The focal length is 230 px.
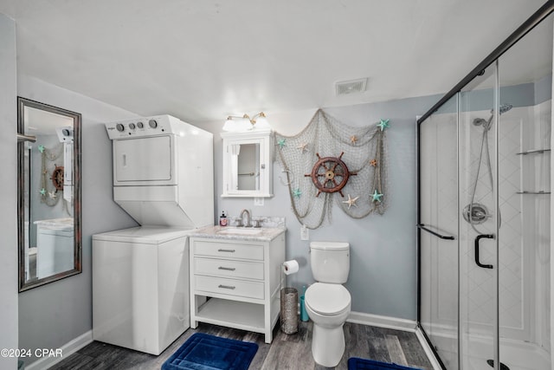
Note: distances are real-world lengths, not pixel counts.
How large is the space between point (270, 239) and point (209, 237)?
0.59 m

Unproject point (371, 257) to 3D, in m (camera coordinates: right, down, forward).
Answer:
(0.96, 0.74, 2.32)

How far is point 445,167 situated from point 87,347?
129 inches

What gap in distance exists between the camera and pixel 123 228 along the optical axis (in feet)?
7.89

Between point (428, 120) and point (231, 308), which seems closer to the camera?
point (428, 120)

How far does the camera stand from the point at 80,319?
1985 millimetres

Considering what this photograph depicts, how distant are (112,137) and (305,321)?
8.75ft

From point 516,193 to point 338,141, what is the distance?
1.42m

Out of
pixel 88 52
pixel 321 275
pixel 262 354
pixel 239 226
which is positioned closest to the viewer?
pixel 88 52

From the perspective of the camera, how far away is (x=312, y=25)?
4.05ft

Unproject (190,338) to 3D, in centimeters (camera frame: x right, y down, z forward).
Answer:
(-79, 139, 207)

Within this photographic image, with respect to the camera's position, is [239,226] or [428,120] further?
[239,226]

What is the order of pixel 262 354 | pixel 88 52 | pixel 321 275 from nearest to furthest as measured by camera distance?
pixel 88 52
pixel 262 354
pixel 321 275

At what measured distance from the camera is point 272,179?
262 cm

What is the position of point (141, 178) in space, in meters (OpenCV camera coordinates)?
(-1.31, -0.07, 2.21)

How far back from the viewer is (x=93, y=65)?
1604 mm

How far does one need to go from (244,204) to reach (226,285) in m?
0.92

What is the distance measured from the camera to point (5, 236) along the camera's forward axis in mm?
1143

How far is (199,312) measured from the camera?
2.31m

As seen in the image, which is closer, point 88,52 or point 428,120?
point 88,52

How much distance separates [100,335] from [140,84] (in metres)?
2.21

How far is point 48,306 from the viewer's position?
178 centimetres

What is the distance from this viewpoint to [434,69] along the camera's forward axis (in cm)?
170
